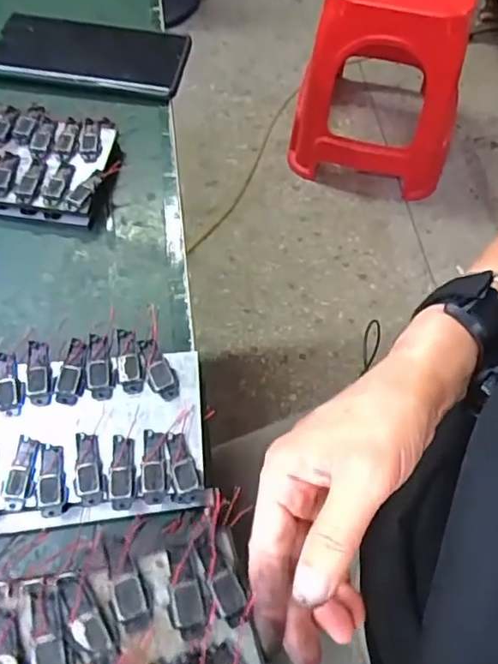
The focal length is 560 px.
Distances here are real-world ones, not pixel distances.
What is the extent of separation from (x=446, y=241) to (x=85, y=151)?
101.7 cm

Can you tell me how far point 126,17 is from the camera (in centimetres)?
58.4

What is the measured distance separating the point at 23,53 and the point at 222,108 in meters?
0.986

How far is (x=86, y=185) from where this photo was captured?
409 millimetres

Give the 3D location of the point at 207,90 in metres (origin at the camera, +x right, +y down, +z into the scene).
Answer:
(-0.101, -0.599, 1.383)

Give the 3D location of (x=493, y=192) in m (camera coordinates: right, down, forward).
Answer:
(0.578, -0.331, 1.298)

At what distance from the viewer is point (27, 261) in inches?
15.90

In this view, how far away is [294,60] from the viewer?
143.8cm

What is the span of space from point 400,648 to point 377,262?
90.9 centimetres

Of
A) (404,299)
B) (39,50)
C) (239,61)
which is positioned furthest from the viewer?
(239,61)

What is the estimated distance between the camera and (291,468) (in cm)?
26.1

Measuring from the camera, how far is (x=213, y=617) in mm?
249

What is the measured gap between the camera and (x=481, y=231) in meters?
1.268

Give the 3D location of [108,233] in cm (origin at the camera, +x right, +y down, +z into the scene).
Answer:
(-10.2, -7.2, 41.1)

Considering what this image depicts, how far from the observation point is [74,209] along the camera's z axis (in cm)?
39.9

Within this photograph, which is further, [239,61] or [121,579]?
[239,61]

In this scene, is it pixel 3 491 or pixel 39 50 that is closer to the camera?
pixel 3 491

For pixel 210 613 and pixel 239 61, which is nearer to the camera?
pixel 210 613

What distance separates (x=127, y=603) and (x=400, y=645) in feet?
0.693

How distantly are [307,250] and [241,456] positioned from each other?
81.2cm

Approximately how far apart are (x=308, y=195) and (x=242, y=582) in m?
1.113

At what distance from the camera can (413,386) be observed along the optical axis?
0.264m

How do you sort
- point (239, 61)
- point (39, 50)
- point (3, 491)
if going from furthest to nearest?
point (239, 61) → point (39, 50) → point (3, 491)
